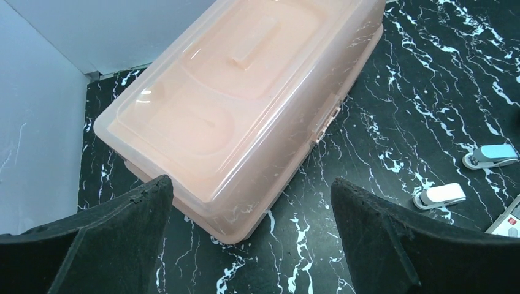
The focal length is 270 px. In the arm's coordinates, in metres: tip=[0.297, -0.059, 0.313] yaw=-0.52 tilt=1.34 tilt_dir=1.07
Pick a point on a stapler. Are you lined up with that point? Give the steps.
Stapler: at (444, 195)
Where the gripper would land if lowered vertically: (275, 246)
Offset right in the picture ~ 0.248 m
Offset up in the picture ~ 0.059 m
Picture right, in the arm's axes = (cos(yaw), sin(yaw)) = (cos(-0.52), sin(-0.52)) = (0.868, -0.497)
Picture up, in the arm's axes = (-sin(yaw), cos(yaw)) = (0.497, 0.868)
Move = offset right * picture right + offset up * picture up = 0.248 * (0.868, -0.497) + 0.059 * (0.497, 0.868) = (0.245, -0.072) m
Goal = tip + move = (0.297, -0.059) + (0.245, -0.072) = (0.542, -0.131) m
Distance to move = sqrt(0.245**2 + (-0.072)**2) = 0.255 m
Lined up (within 0.02 m)? 0.255 >= 0.02, so no
